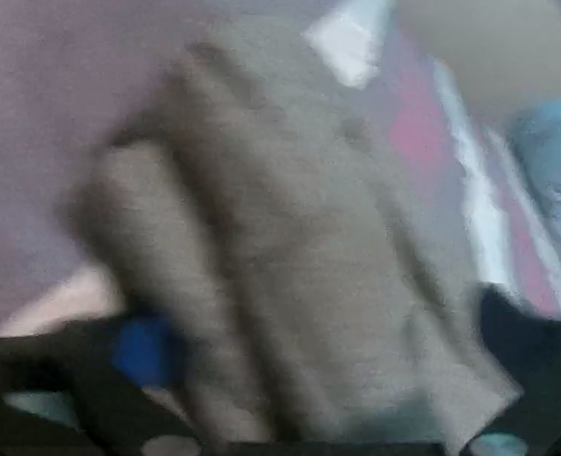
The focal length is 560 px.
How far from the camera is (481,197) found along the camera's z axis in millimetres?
459

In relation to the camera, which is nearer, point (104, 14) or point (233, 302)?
point (233, 302)

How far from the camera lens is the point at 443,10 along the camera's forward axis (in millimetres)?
1475

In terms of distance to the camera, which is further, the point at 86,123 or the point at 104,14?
the point at 104,14

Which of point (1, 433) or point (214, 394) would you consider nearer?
point (1, 433)

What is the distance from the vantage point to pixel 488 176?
0.578m

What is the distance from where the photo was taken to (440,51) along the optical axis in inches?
60.42

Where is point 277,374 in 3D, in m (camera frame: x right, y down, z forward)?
(-0.001, 0.031, 0.113)

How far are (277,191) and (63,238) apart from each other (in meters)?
0.051

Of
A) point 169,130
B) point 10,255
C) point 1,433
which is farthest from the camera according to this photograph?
point 169,130

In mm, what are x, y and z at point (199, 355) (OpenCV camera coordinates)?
(-17, 26, 111)

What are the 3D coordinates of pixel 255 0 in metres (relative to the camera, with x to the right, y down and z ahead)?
(-0.014, -0.111, 0.256)

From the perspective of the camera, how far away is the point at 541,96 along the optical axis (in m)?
1.565

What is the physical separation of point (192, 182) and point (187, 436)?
7.1cm

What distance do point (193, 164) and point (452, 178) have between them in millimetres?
317

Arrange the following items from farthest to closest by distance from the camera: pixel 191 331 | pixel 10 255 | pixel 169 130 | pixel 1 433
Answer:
pixel 169 130 > pixel 191 331 > pixel 10 255 > pixel 1 433

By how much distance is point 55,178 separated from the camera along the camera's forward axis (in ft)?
0.325

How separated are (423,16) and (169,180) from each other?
1.556 m

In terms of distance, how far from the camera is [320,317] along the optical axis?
0.378 ft

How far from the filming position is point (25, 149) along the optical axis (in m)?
0.095

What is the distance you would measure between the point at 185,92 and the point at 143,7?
41 mm

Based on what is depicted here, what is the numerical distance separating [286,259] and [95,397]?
5.5 centimetres

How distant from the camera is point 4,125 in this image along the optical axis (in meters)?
0.093
